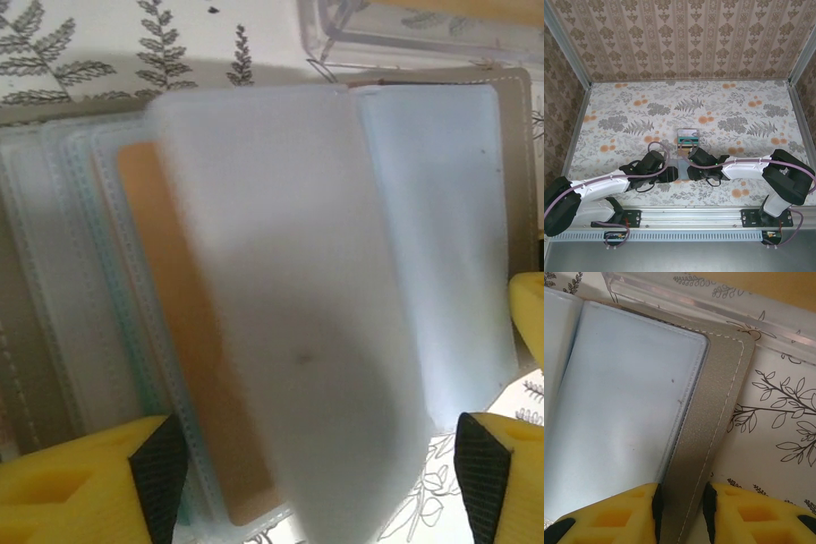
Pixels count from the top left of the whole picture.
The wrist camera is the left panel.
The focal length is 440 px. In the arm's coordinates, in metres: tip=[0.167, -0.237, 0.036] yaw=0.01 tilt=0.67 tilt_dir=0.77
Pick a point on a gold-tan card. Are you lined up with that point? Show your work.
Gold-tan card: at (211, 368)
Spot straight below the gripper: (302, 422)
Gap right in the picture ≈ -0.020 m
Gap up in the picture ≈ 0.014 m
Picture right, in the arm's axes = (cos(yaw), sin(yaw)) = (cos(0.01), sin(0.01)) = (1.000, 0.010)
Picture up, in the arm's axes = (-sin(yaw), cos(yaw)) = (-0.010, 1.000)
Move = gap right × picture right + gap up × picture up = -0.020 × (1.000, 0.010) + 0.014 × (-0.010, 1.000) = (-0.020, 0.014) m
Goal = tip + move = (0.167, -0.237) + (-0.020, 0.014) = (0.147, -0.223) m
Length of the move = √((-0.020)² + 0.014²) = 0.024 m
Lined up (within 0.02 m)? 0.024 ≥ 0.02, so no
